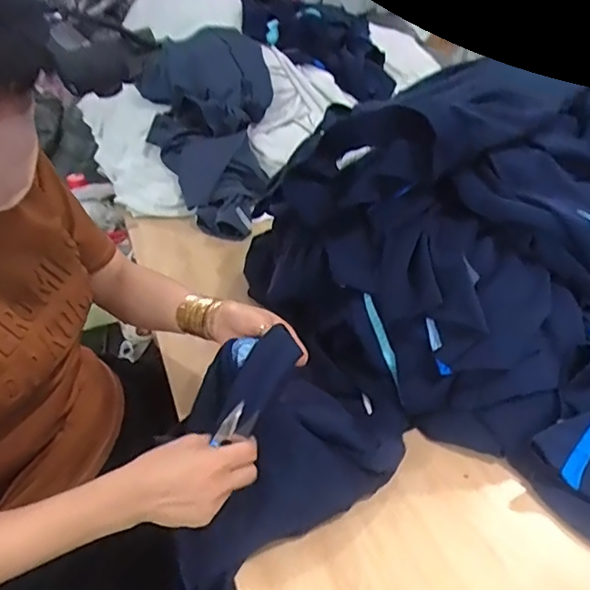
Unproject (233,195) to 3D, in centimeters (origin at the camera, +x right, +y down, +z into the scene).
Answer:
(-12.9, -21.0, 115.4)

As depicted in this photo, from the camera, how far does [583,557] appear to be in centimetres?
52.2

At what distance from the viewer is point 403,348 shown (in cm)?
66.0

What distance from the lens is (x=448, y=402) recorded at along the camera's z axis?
2.111 feet

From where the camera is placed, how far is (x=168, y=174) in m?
1.188

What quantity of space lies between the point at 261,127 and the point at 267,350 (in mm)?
855

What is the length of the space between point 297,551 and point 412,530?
12.0cm

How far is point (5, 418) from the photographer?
1.789 ft

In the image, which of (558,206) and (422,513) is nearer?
(422,513)

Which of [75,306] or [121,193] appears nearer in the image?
[75,306]

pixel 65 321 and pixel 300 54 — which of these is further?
pixel 300 54

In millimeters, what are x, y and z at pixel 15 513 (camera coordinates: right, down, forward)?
(-231, 181, 452)

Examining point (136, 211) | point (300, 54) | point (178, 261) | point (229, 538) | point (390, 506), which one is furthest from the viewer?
point (300, 54)

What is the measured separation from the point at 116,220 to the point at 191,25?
1.884ft

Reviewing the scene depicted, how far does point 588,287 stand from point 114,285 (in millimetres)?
584

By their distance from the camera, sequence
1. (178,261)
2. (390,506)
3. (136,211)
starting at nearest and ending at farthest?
(390,506), (178,261), (136,211)

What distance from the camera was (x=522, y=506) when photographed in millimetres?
575

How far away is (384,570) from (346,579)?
1.51 inches

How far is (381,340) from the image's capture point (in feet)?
2.202

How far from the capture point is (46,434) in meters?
0.609

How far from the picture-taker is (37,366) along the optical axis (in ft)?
1.745

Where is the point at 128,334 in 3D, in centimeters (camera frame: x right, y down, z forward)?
(-41.5, 9.9, 136.7)

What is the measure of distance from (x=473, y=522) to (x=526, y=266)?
292 millimetres
